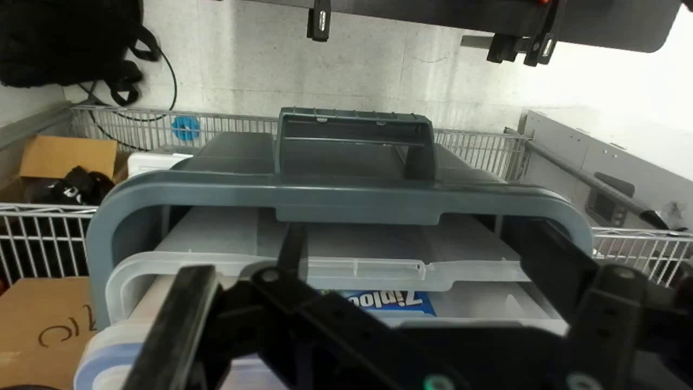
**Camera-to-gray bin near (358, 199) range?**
~29.9 cm

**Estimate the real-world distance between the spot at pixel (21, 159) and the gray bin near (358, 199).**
~99.0 cm

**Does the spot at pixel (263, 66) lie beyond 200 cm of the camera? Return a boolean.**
false

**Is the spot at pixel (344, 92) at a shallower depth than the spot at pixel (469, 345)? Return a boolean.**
false

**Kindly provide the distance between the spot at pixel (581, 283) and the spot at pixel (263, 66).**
~115.6 cm

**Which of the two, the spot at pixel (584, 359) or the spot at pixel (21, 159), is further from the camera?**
the spot at pixel (21, 159)

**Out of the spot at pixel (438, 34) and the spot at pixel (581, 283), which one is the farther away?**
the spot at pixel (438, 34)

